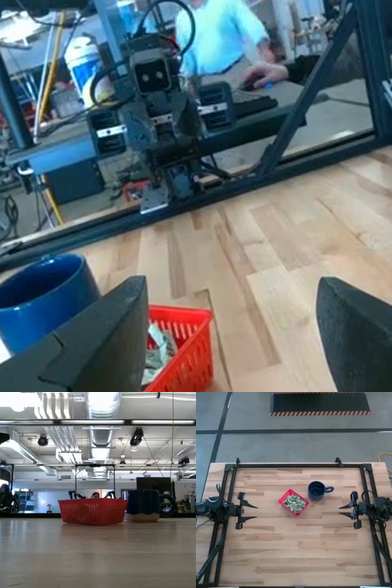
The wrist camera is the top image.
Input: What is the depth value of the point at <325, 106>? Give it in centimeters. No need to be exact. Don't use digits.
Output: Eighty-four centimetres.
Input: What is the depth value of the point at <285, 164>? Give it in centimeters. No need to be exact. Don't use digits.
Output: Seventy-eight centimetres.
Input: What is the depth value of the point at <352, 365>? Give it in centimeters. No need to be exact. Don't use digits.
Output: Nine centimetres.
Input: What is the depth value of the point at <33, 144>? Give it in centimeters. No need to be exact. Don't use digits.
Output: One hundred six centimetres.
Input: What is the depth value of the point at <356, 312>? Give it in centimeters. No need to be exact. Don't use digits.
Output: Eight centimetres.
Input: What is the depth value of the point at <256, 294>? Give it in centimeters. No need to be exact. Don't use digits.
Output: Forty-six centimetres.
